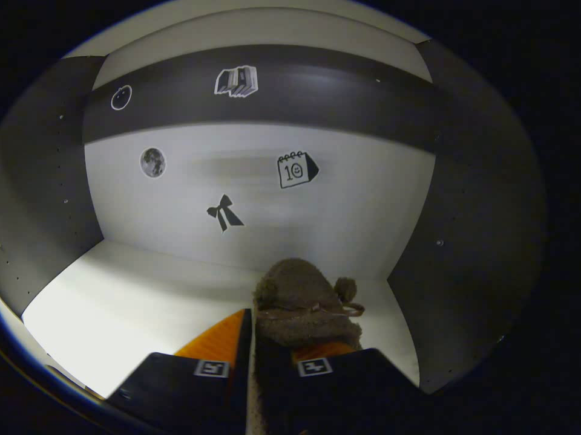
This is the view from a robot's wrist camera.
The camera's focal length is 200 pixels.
In this image, which is closer: pixel (341, 103) or pixel (318, 351)?
Options: pixel (341, 103) | pixel (318, 351)
pixel (318, 351)
what's the real distance the shelf at (126, 302) to pixel (318, 351)
Options: 379 mm | 218 mm
218 mm
Is it pixel (235, 338) or the shelf at (126, 302) that's closer to the camera?
Options: pixel (235, 338) | the shelf at (126, 302)
pixel (235, 338)
distance from camera to pixel (136, 215)?
Options: 144 mm | 67 mm | 98 mm | 210 mm
210 mm
Is pixel (153, 211) farther from the camera than pixel (242, 82), or is it the other way around?
Options: pixel (153, 211) | pixel (242, 82)
pixel (153, 211)
Determine whether pixel (363, 240) is positioned at a distance of less than 600 mm from the camera.
Options: No | Yes
Yes
